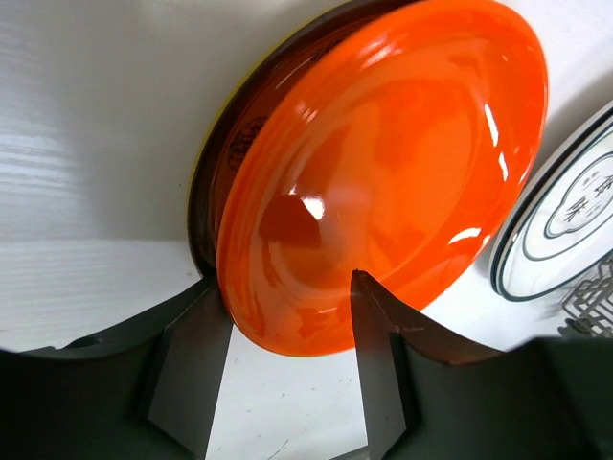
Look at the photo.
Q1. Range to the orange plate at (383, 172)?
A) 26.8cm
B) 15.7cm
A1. B) 15.7cm

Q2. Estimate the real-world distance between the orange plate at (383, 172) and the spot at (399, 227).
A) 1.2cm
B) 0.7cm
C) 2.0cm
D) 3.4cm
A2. D) 3.4cm

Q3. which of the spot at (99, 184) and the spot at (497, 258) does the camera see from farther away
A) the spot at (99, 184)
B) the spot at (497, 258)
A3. B) the spot at (497, 258)

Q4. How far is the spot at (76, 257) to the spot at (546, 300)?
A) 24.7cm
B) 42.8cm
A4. B) 42.8cm

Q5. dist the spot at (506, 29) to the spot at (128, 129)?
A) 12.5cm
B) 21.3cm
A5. A) 12.5cm

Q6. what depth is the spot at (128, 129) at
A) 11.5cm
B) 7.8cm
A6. A) 11.5cm

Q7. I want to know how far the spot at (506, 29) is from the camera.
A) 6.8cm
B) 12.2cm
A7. B) 12.2cm

